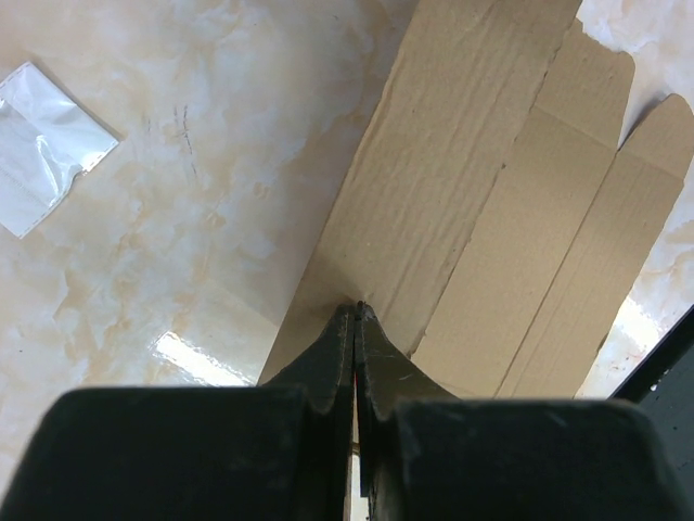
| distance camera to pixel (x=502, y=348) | 26.4 centimetres |
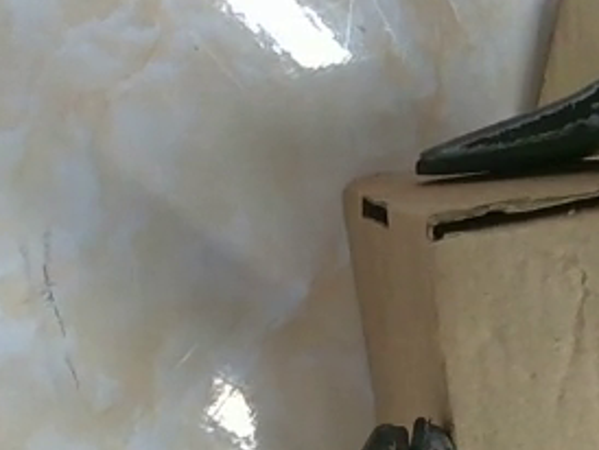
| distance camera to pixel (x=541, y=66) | 23.1 centimetres |
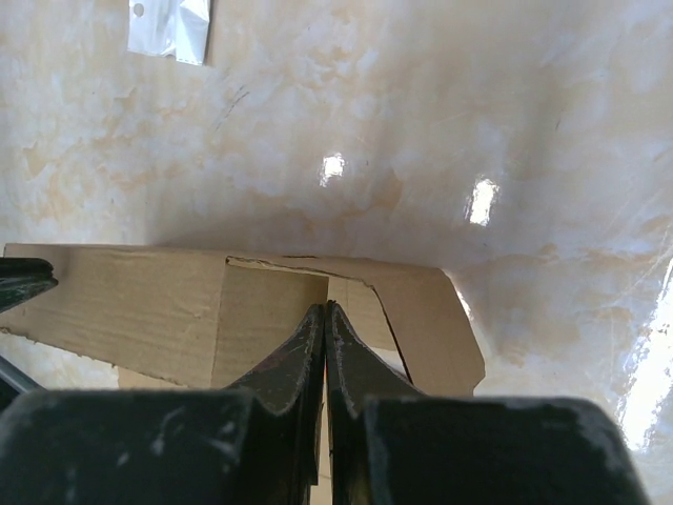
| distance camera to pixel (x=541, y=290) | 18.0 centimetres |
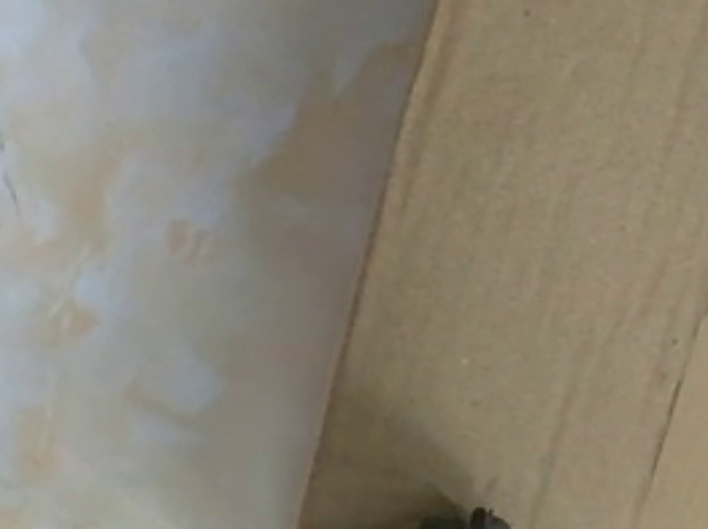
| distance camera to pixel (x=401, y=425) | 14.4 centimetres |
